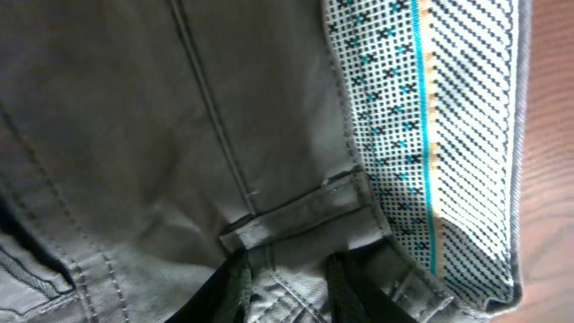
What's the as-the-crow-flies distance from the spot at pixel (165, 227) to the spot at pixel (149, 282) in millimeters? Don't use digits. twenty millimetres
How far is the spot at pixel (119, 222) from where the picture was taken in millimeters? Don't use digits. eighty-seven millimetres
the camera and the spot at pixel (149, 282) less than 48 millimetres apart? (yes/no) no
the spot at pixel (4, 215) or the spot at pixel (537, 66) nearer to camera the spot at pixel (4, 215)
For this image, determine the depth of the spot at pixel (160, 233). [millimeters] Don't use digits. ninety-three millimetres
